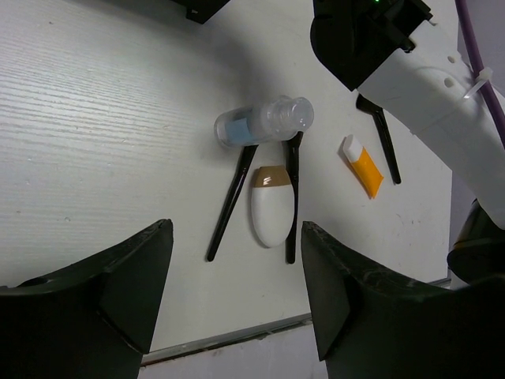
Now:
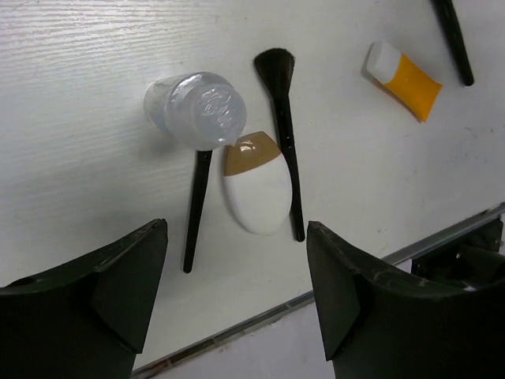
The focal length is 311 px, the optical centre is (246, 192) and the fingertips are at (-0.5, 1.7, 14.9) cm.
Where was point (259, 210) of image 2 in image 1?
[272, 221]
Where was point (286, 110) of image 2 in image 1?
[296, 157]
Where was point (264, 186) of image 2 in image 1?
[278, 203]
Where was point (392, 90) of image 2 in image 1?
[356, 169]
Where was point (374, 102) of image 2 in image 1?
[344, 175]
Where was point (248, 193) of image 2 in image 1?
[266, 205]
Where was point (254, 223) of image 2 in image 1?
[264, 232]
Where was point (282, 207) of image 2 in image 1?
[286, 226]
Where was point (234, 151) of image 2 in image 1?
[263, 173]
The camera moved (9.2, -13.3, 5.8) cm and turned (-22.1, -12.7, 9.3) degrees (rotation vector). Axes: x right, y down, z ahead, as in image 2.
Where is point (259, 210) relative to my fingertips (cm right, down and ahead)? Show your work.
Same point in image 1: (272, 221)
Lens distortion: small
Corrected for the turn = (272, 221) rotated by (22.1, 12.7, -9.3) degrees = (342, 86)
Disparity in y = 86 − 210 = -124 px
Pixels from centre = 86 − 192 = -106 px
Depth = (focal length × move down − pixels from centre × move ahead) ÷ disparity = (311 × (-13.3) − (-106) × 5.8) ÷ (-124) = (-4136.3 − (-614.8)) ÷ (-124) = -3521.5 ÷ (-124) = 28.4 cm
Right of the camera = (x − centre x) × depth ÷ focal length = (259 − 246) × 28.4 ÷ 311 = 1.2 cm
Down from the camera = (y − centre y) × depth ÷ focal length = (210 − 192) × 28.4 ÷ 311 = 1.6 cm
From the fingertips = (right, down, depth) − fingertips = (1.2, 1.6, 28.4) − (-0.5, 1.7, 14.9) = (1.7, -0.1, 13.5) cm
Between the fingers? no
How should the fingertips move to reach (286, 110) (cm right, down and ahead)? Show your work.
Same point in image 1: (296, 157)
Lens distortion: small
Corrected for the turn = (296, 157) rotated by (22.1, 12.7, -9.3) degrees = (365, -1)
Disparity in y = -1 − 110 = -111 px
Pixels from centre = -1 − 192 = -193 px
Depth = (focal length × move down − pixels from centre × move ahead) ÷ disparity = (311 × (-13.3) − (-193) × 5.8) ÷ (-111) = (-4136.3 − (-1119.4)) ÷ (-111) = -3016.9 ÷ (-111) = 27.2 cm
Right of the camera = (x − centre x) × depth ÷ focal length = (286 − 246) × 27.2 ÷ 311 = 3.5 cm
Down from the camera = (y − centre y) × depth ÷ focal length = (110 − 192) × 27.2 ÷ 311 = -7.2 cm
From the fingertips = (right, down, depth) − fingertips = (3.5, -7.2, 27.2) − (-0.5, 1.7, 14.9) = (4.0, -8.9, 12.3) cm
Between the fingers? no
